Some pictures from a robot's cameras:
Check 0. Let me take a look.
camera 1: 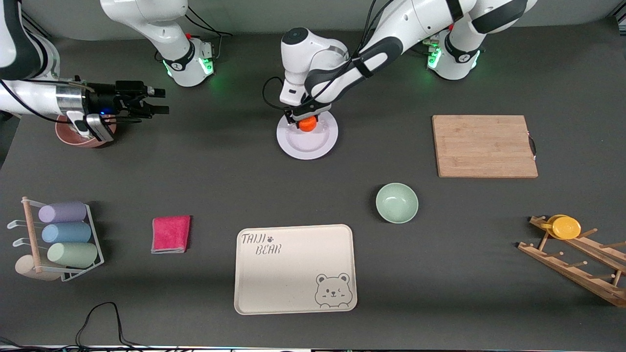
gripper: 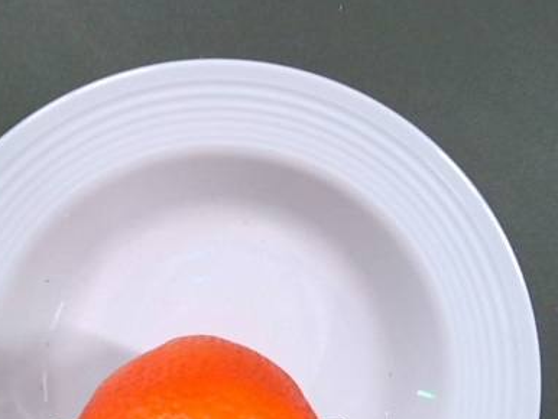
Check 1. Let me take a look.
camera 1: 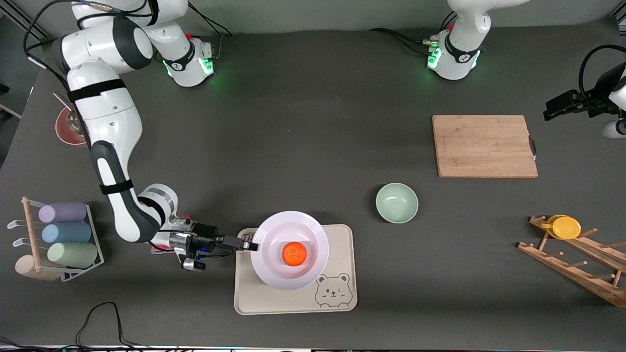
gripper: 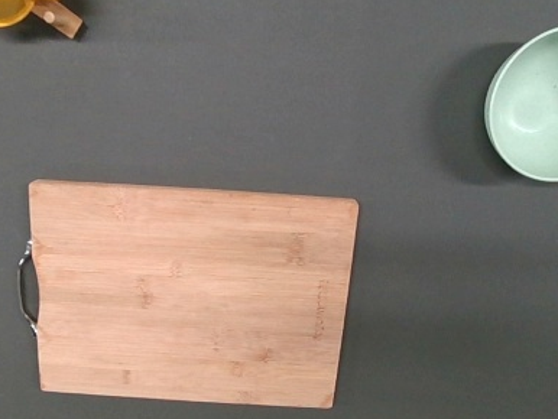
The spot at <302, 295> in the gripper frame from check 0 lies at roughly 21.0 centimetres from the camera.
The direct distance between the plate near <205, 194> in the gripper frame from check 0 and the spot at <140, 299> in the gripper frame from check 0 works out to 4.6 centimetres.
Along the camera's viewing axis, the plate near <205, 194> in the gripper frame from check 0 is 20.2 centimetres out.
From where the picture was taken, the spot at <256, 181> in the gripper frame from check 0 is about 20.0 centimetres away.
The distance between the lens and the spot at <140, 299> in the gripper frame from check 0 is 20.4 centimetres.
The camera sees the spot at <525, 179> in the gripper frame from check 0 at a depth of 23.4 centimetres.
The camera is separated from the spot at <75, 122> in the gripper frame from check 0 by 18.4 centimetres.
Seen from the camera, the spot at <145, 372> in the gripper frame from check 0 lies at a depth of 12.8 centimetres.
